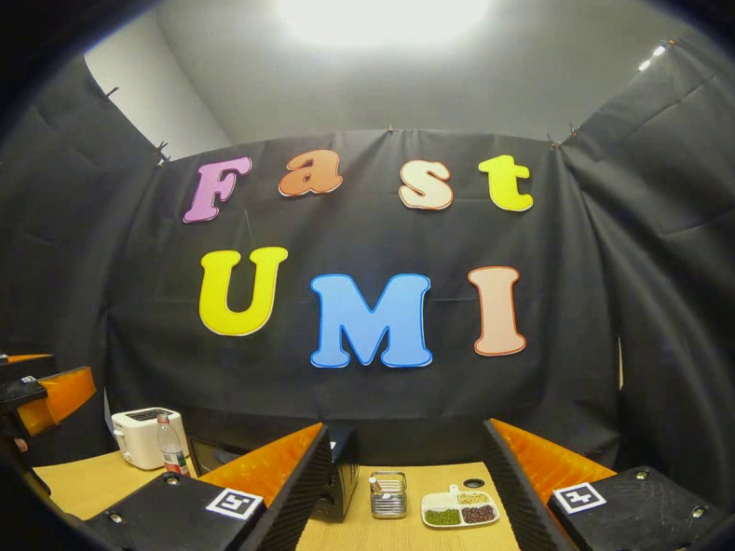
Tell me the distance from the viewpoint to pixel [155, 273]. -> 93.8 cm
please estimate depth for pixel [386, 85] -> 197.9 cm
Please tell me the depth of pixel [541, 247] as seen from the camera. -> 86.9 cm
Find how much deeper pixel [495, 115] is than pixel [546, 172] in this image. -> 108.6 cm
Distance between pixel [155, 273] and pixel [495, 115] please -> 270.1 cm
